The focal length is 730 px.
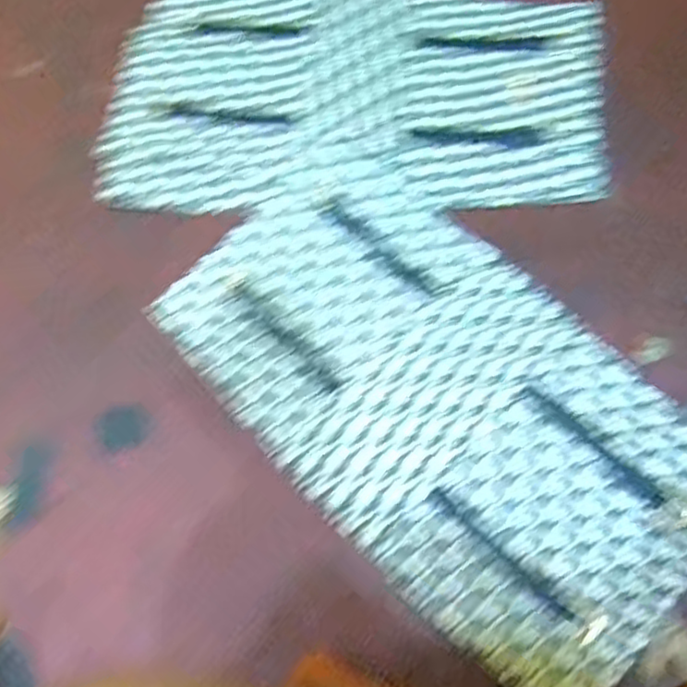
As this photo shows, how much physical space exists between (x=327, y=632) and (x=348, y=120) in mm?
417

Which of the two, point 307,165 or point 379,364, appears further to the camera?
point 307,165

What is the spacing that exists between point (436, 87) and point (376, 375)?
11.22 inches

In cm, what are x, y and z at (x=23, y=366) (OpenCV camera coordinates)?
(-39.1, 2.7, 91.6)

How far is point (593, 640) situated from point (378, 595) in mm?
141

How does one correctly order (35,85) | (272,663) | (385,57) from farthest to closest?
(35,85) → (385,57) → (272,663)

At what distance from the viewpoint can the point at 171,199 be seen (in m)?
0.64

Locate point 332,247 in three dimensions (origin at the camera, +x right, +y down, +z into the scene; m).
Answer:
(-0.009, -0.081, 0.613)

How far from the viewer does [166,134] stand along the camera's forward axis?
66.7cm

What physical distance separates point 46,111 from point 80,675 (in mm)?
589

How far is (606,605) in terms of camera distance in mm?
489

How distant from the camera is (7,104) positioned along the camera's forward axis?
80.8 centimetres

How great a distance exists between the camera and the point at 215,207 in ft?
2.09

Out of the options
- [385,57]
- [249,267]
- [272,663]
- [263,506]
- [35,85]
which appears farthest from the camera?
[35,85]

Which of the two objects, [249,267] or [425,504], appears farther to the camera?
[249,267]

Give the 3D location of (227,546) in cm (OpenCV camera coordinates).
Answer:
(-7.9, 13.8, 51.6)

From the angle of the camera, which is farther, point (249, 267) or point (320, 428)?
point (249, 267)

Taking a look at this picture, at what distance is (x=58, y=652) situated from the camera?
506 millimetres

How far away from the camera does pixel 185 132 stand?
0.67 m

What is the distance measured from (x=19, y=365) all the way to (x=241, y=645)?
1.861 feet

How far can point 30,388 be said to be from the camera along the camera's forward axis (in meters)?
0.92

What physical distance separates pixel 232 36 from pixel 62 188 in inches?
11.33

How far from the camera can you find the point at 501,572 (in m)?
0.50
